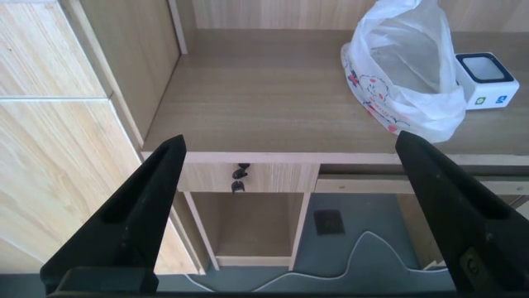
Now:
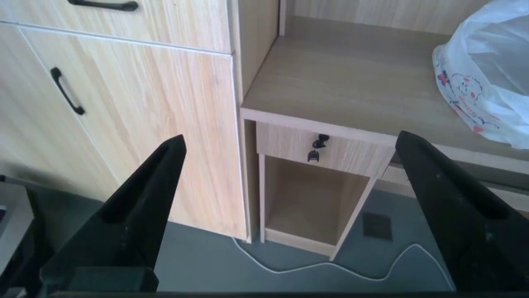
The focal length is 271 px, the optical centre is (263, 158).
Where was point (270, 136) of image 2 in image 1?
[187, 173]
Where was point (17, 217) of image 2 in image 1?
out of view
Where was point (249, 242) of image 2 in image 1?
[203, 273]
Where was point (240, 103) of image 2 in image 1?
[141, 146]
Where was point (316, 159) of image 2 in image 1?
[242, 188]
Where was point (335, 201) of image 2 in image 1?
[282, 209]
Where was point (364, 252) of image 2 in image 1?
[321, 253]
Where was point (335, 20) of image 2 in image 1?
[242, 28]
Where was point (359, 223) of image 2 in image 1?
[310, 225]
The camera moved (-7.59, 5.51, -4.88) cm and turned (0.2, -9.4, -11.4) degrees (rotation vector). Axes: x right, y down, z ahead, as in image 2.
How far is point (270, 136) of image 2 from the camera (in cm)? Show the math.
Match in image 1: (187, 173)
Lens distortion: small
Without the rotation = (187, 173) rotated by (-0.2, 9.4, 11.4) degrees = (231, 163)
Parallax in x = 231 - 270 = -39 px
Pixels from centre = 231 - 263 = -32 px
Depth = (focal length * move right - pixels from centre * move ahead) / parallax = (271 * (-7.59) - (-32) * (-4.88)) / (-39) = (-2056.89 - 156.16) / (-39) = -2213.05 / (-39) = 56.7 cm
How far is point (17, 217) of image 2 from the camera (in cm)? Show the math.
Match in image 1: out of view, so can't triangulate
Depth ~ 98.3 cm
